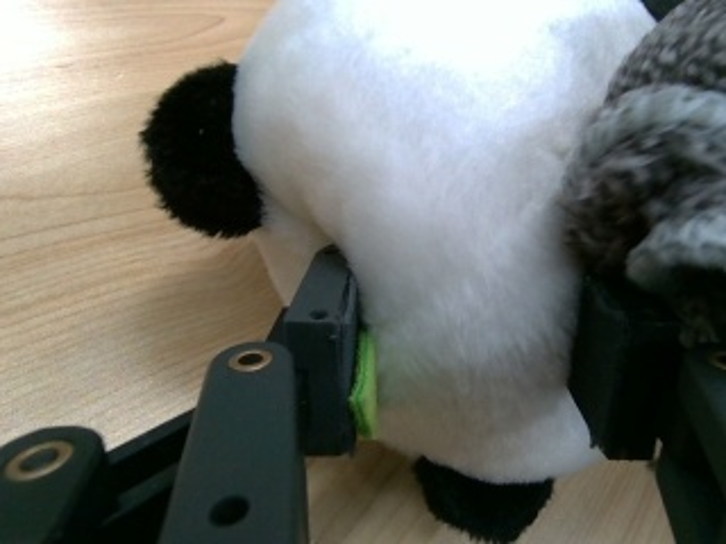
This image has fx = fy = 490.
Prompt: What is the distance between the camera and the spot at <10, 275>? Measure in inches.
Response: I'd say 5.4 inches.

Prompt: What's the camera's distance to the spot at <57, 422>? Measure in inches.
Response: Its depth is about 4.7 inches.

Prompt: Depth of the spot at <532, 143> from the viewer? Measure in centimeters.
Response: Roughly 9.2 centimeters from the viewpoint.

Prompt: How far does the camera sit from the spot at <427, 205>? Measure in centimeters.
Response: It's 9.3 centimeters away.

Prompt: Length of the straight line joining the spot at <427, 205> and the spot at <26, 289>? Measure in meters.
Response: 0.110 meters or so.

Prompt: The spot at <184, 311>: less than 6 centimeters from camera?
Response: no

